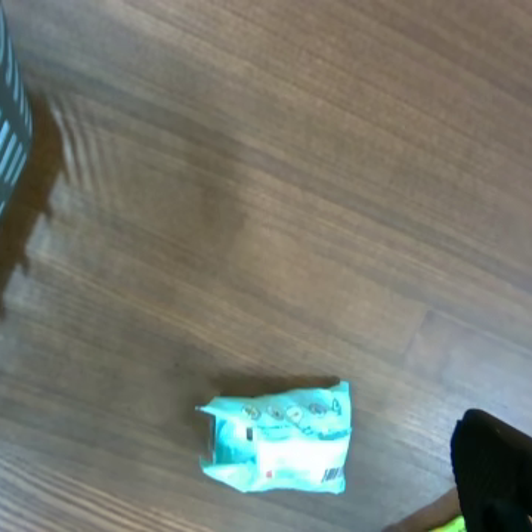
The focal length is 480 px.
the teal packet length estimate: 10 cm
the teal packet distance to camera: 31 cm
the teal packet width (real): 6 cm
